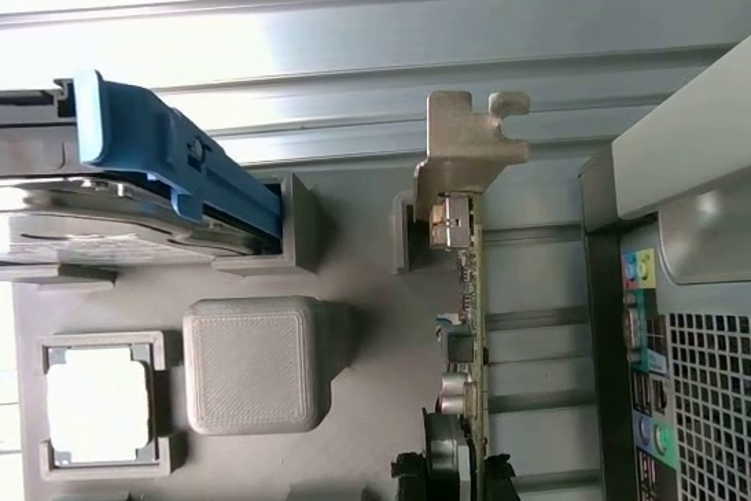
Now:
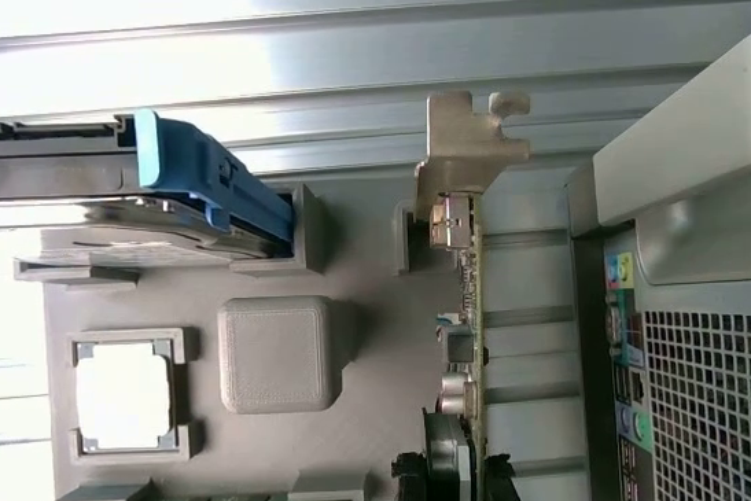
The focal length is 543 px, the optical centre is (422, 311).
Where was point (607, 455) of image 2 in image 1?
[624, 468]
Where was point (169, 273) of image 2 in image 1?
[149, 272]
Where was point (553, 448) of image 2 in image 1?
[564, 460]
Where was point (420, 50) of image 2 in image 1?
[421, 30]
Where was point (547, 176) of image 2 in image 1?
[558, 167]
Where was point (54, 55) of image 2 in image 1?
[24, 35]
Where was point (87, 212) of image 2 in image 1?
[26, 196]
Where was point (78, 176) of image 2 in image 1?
[11, 152]
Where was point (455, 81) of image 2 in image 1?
[458, 65]
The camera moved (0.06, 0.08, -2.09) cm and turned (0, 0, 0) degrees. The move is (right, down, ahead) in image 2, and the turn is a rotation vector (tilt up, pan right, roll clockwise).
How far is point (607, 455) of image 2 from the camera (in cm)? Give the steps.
Same point in image 1: (624, 468)
Lens distortion: small
With the camera's turn undone = (624, 468) rotated by (0, 0, 0) degrees = (624, 468)
Disparity in x = 624 - 607 = 17 px
Pixels from centre = 624 - 422 = 202 px
Depth = (focal length · move right - pixels from centre · move ahead) / disparity = (543 · 0.06 - 202 · (-2.09)) / 17 = (32.58 - (-422.18)) / 17 = 454.76 / 17 = 26.8 cm
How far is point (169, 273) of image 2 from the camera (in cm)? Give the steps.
Same point in image 1: (149, 272)
Lens distortion: small
With the camera's turn undone = (149, 272) rotated by (0, 0, 0) degrees = (149, 272)
Disparity in x = 149 - 169 = -20 px
Pixels from centre = 149 - 422 = -273 px
Depth = (focal length · move right - pixels from centre · move ahead) / disparity = (543 · 0.06 - (-273) · (-2.09)) / (-20) = (32.58 - 570.57) / (-20) = -537.99 / (-20) = 26.9 cm
